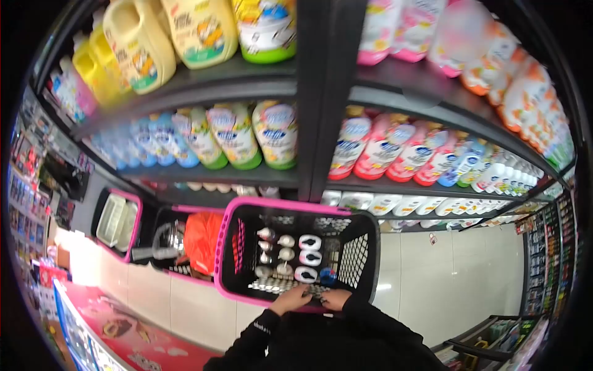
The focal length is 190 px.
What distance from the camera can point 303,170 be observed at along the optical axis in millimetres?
474

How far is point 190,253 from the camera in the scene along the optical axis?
72.7cm

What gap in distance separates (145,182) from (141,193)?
0.500 ft

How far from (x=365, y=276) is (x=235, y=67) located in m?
0.755

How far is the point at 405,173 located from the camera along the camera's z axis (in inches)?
19.32

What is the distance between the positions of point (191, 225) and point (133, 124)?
1.747 feet

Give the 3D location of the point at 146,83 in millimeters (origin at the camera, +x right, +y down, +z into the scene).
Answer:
(-261, -180, 208)

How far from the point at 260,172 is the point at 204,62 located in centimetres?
38.3

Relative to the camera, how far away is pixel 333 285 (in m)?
0.842

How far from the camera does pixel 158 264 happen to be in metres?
0.712

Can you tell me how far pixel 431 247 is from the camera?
117.3 cm

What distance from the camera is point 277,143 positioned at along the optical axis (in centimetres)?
42.7

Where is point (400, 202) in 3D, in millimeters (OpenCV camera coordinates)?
(433, 59, 723)

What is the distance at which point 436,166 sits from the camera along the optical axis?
435mm

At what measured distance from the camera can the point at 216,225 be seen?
769 millimetres

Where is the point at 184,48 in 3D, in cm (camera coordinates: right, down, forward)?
(-18.0, -22.0, 19.7)

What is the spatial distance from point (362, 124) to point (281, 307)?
45.6 centimetres

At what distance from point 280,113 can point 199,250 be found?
64.3 centimetres
